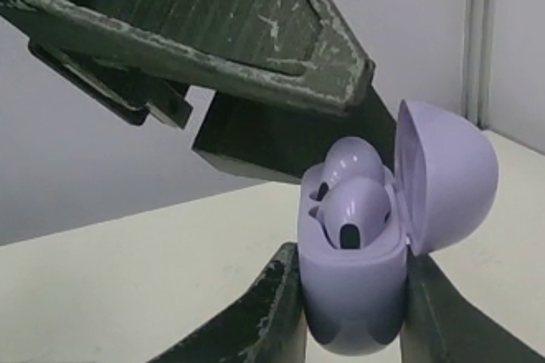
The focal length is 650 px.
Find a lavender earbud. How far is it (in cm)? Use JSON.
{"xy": [354, 210], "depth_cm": 11.5}
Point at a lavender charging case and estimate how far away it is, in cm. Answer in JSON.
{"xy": [443, 182], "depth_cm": 11.1}
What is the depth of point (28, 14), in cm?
14.1
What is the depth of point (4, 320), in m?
0.54
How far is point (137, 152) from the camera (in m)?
0.77
